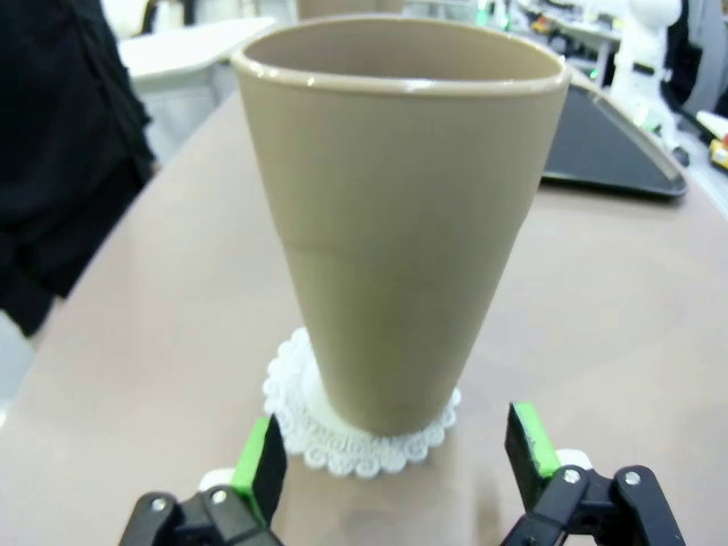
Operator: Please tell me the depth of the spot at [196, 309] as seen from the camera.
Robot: 0.24 m
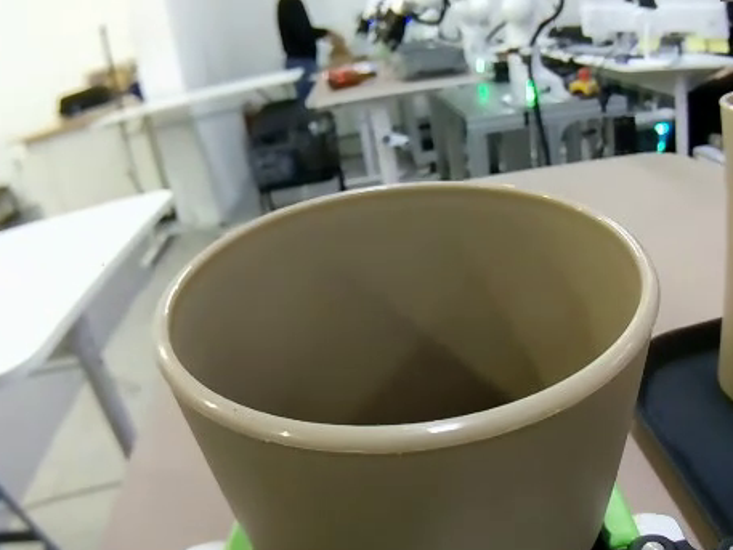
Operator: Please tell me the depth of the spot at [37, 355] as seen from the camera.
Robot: 0.51 m
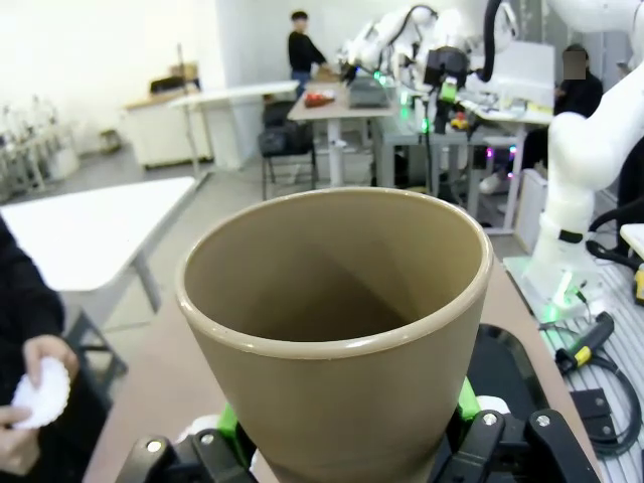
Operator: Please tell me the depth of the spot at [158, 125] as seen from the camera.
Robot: 3.63 m
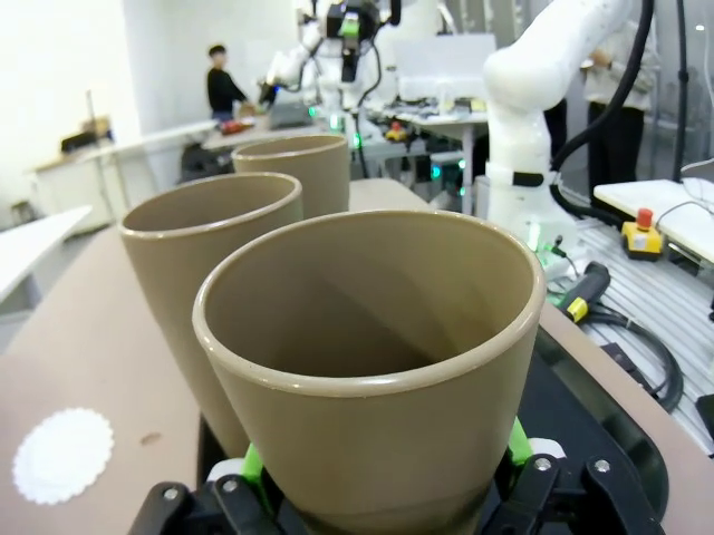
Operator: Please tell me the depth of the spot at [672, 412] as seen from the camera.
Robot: 0.37 m
